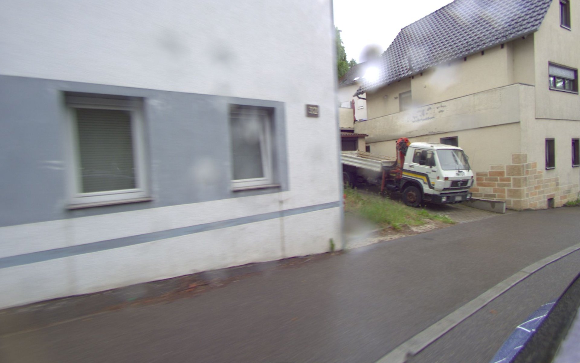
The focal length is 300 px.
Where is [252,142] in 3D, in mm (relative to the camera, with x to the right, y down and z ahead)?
(-577, -598, 5215)

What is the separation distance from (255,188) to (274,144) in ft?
2.77

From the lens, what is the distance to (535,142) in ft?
38.4

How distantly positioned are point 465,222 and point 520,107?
5.93 m

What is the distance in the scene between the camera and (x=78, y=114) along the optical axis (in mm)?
3714

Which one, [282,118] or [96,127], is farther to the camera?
[282,118]

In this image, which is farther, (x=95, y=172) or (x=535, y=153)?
(x=535, y=153)

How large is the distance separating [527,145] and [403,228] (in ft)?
25.6

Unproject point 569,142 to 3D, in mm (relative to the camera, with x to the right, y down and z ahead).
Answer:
(12497, -1517, 13206)

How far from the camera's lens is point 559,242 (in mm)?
6476

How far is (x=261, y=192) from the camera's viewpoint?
468 cm

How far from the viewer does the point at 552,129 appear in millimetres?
12443

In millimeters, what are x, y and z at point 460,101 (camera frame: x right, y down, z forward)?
(7665, -3249, 13191)

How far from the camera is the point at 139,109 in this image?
12.7 feet

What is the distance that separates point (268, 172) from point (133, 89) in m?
2.31

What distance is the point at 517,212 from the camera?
11.4 meters

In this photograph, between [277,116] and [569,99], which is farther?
[569,99]

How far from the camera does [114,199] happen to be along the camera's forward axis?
12.0 ft

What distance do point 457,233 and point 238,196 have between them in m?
5.73

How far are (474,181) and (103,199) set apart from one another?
45.7 ft

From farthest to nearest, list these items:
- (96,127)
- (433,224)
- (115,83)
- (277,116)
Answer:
(433,224), (277,116), (96,127), (115,83)

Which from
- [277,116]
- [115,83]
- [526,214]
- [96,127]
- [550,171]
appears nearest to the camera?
[115,83]

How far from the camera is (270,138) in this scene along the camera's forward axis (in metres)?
5.06
